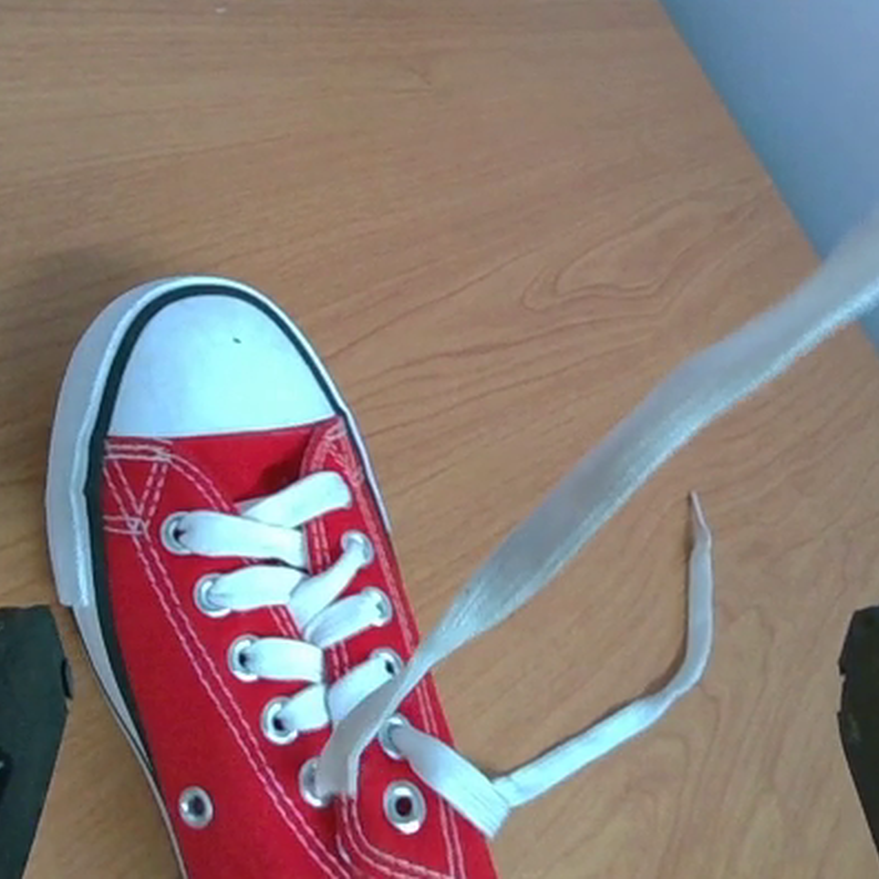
Query: In the left-right direction, how far is the red sneaker near (224, 563) from the fingers?
A) 5.3 centimeters right B) 5.3 centimeters left
Result: B)
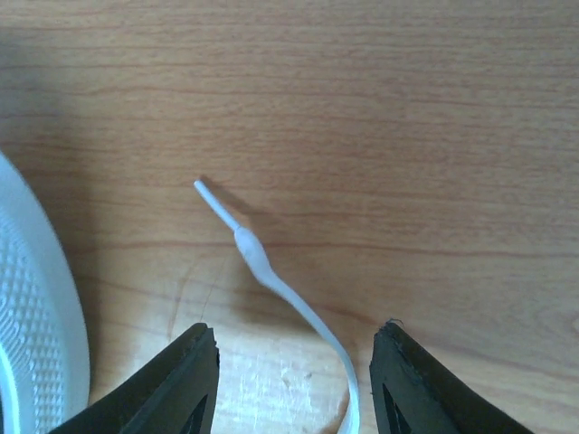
Query: In the left-right direction, how far is the shoe from the fingers?
A) 6.5 centimeters left B) 6.5 centimeters right
Result: A)
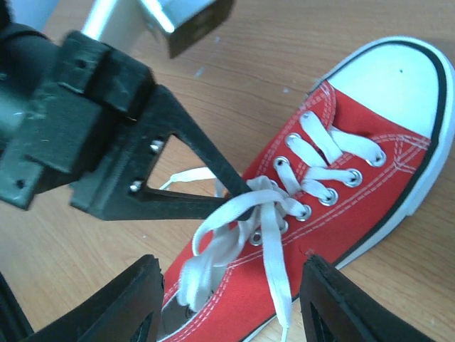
Query: In the left-right direction, how far is the shoe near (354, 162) from the fingers?
A) 6.5 centimeters right B) 6.5 centimeters left
Result: A)
